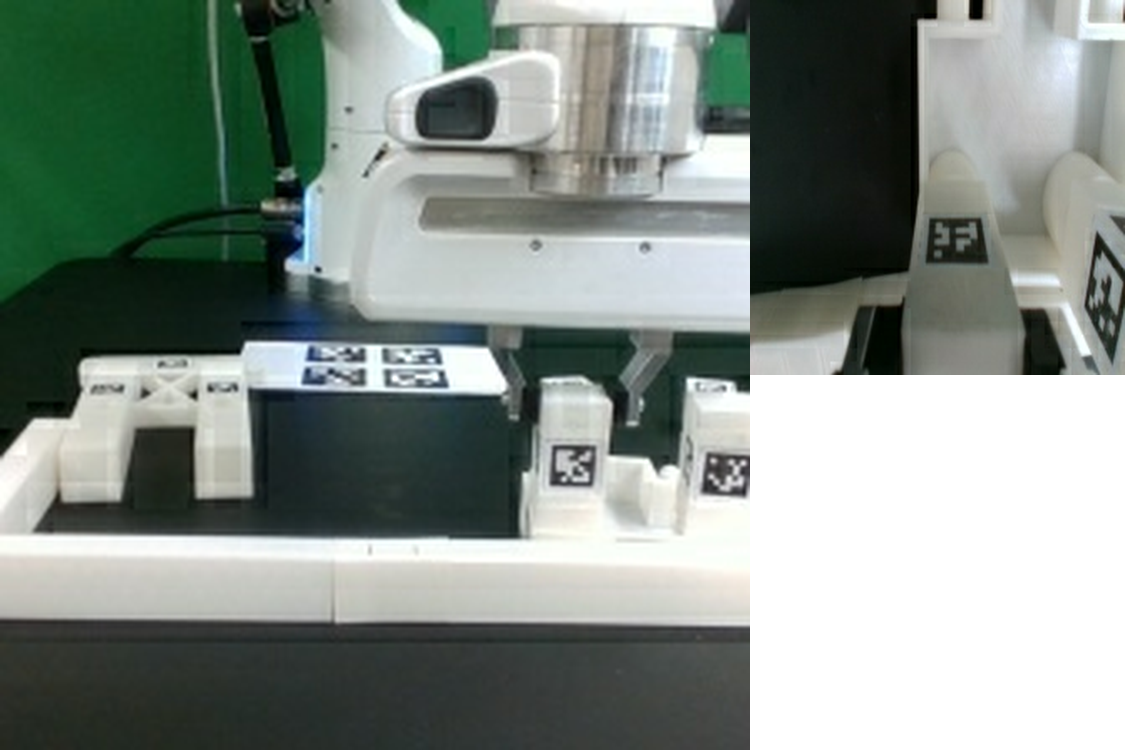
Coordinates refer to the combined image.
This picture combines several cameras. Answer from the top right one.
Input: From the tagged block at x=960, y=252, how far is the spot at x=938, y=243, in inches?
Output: 0.3 in.
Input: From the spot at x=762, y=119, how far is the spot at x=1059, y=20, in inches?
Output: 6.2 in.
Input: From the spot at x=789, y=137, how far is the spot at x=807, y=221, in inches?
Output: 1.1 in.
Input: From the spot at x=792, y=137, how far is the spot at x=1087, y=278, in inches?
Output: 5.9 in.
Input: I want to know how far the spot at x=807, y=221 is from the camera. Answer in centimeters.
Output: 15.5 cm.
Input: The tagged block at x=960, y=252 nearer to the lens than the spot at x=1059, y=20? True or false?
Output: True.
